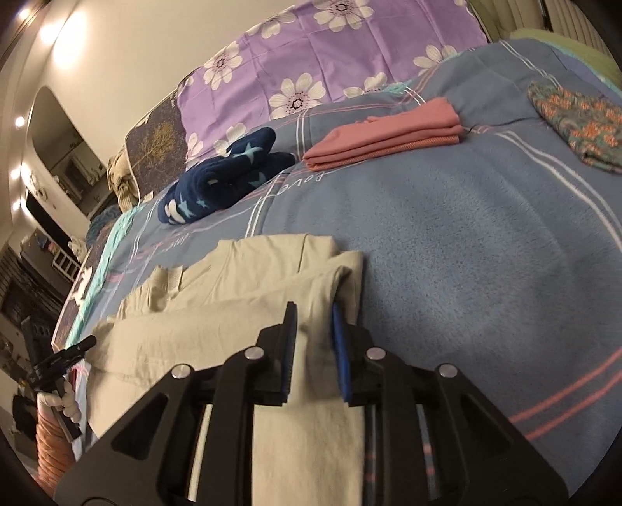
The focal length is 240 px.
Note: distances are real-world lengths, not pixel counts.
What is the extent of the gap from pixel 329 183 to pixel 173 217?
42.7 cm

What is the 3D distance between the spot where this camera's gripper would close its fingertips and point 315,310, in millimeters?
2

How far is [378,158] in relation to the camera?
0.823ft

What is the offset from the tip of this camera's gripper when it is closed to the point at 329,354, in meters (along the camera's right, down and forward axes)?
(0.008, 0.021, -0.011)

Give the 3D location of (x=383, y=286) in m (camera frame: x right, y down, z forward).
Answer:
(0.044, 0.025, 0.143)

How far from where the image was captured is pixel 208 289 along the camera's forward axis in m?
0.226

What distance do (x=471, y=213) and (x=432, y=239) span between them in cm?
3.6

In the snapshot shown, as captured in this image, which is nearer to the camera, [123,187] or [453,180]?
[453,180]

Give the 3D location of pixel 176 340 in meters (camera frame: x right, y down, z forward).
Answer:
(-0.112, 0.077, 0.162)

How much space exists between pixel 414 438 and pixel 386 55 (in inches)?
39.20

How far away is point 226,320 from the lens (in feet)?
0.512

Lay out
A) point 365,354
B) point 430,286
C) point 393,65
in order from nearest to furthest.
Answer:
point 365,354 → point 430,286 → point 393,65

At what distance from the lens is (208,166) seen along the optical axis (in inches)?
13.87

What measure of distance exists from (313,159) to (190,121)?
102.7cm

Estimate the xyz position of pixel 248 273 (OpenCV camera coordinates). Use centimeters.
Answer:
(-5.7, 2.4, 20.8)

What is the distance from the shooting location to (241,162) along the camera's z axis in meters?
0.375

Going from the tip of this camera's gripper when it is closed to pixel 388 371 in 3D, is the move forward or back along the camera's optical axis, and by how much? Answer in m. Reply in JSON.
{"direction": "back", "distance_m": 0.060}

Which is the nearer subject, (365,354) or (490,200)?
(365,354)

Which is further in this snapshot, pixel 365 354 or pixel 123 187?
pixel 123 187

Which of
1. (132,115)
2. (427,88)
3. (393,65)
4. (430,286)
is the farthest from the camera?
(132,115)

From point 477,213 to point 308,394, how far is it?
15.5 centimetres

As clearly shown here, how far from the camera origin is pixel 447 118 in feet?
0.662

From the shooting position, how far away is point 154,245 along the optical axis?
477 millimetres

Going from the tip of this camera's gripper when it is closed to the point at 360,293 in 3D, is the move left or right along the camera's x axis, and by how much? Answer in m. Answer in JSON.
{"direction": "right", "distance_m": 0.028}

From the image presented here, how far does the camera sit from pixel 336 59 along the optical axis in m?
0.689

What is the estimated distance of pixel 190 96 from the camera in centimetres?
90.0

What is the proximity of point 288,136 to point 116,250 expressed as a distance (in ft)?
2.314
